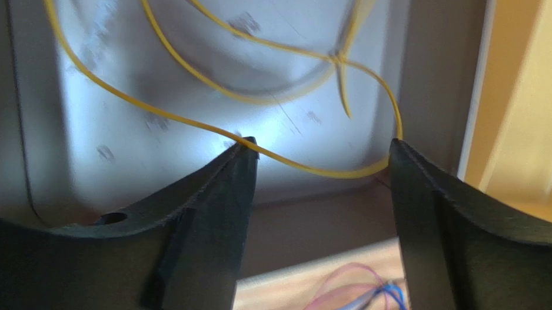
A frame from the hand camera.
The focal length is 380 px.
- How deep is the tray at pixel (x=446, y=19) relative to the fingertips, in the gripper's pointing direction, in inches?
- About 3.0 in.
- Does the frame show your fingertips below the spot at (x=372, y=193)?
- No.
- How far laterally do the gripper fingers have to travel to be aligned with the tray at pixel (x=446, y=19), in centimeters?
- Right: 6.2 cm.
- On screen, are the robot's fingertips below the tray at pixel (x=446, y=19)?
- Yes.
